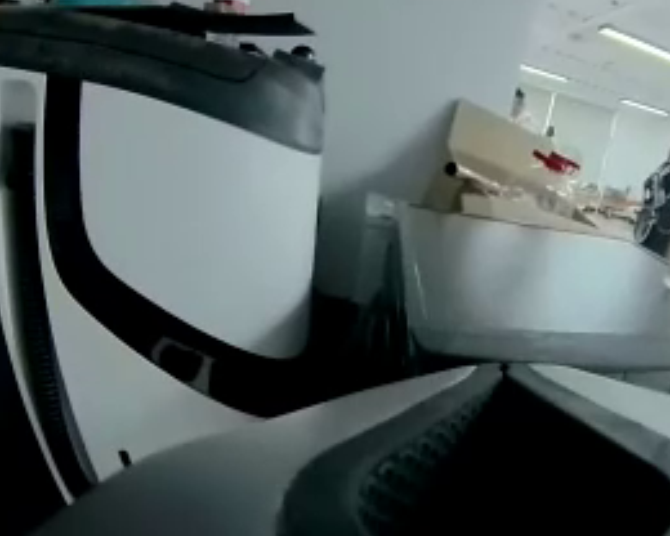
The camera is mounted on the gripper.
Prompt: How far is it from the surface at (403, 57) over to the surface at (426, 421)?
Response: approx. 1.68 m

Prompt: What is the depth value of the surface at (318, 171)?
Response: approx. 0.56 m

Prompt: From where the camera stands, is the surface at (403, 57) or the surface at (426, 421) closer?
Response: the surface at (426, 421)

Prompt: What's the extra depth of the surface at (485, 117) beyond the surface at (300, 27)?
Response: approx. 0.98 m

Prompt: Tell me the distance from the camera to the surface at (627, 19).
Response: approx. 2.39 m

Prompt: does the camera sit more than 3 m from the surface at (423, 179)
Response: no

